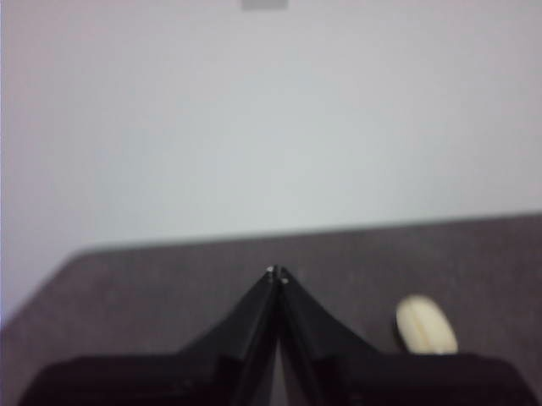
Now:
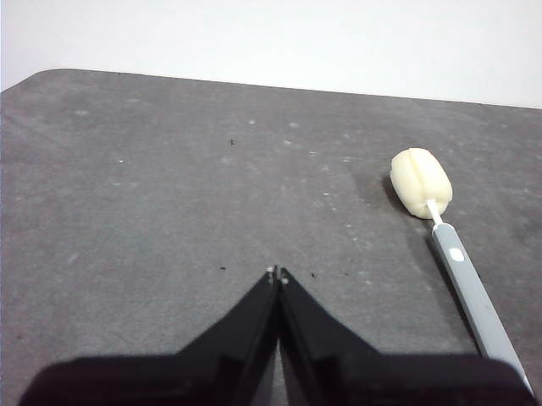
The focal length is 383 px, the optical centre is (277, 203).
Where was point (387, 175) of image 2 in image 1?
[395, 321]
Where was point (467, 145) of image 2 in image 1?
[467, 271]
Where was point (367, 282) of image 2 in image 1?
out of view
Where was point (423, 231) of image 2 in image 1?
hidden
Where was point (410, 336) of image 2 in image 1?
out of view
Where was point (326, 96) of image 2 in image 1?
[328, 235]
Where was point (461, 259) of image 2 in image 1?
out of view
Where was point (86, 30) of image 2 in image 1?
[113, 212]
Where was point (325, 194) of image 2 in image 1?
hidden
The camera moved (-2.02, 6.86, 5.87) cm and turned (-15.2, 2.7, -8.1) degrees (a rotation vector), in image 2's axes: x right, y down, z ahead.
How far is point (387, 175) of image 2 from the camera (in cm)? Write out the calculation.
In image 1: (395, 321)
Lens distortion: small
With the camera's turn undone = (395, 321) rotated by (15.2, -2.7, 8.1) degrees = (361, 228)
Shift in y = 228 − 175 = 53 px
Pixels from centre = 228 − 203 = 25 px
Depth = (focal length × move down − pixels from centre × move ahead) ÷ shift = (383 × 6.86 − 25 × 5.87) ÷ 53 = (2627.38 − 146.75) ÷ 53 = 2480.63 ÷ 53 = 46.8 cm
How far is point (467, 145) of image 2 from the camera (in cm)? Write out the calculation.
In image 1: (467, 271)
Lens distortion: small
With the camera's turn undone = (467, 271) rotated by (15.2, -2.7, 8.1) degrees = (438, 192)
Shift in y = 192 − 145 = 47 px
Pixels from centre = 192 − 203 = -11 px
Depth = (focal length × move down − pixels from centre × move ahead) ÷ shift = (383 × 6.86 − (-11) × 5.87) ÷ 47 = (2627.38 − (-64.57)) ÷ 47 = 2691.95 ÷ 47 = 57.3 cm
